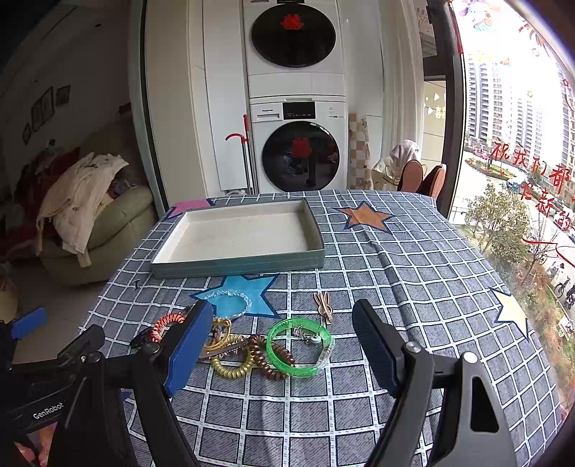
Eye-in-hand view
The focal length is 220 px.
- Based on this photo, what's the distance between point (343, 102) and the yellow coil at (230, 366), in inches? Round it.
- 56 inches.
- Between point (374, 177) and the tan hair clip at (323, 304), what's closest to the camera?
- The tan hair clip at (323, 304).
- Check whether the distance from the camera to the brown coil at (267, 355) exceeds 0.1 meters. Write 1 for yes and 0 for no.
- 1
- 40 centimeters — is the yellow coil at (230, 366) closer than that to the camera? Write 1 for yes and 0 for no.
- 1
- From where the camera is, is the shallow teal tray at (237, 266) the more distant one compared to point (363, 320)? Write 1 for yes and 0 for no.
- 1
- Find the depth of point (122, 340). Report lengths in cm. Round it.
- 23 centimeters.
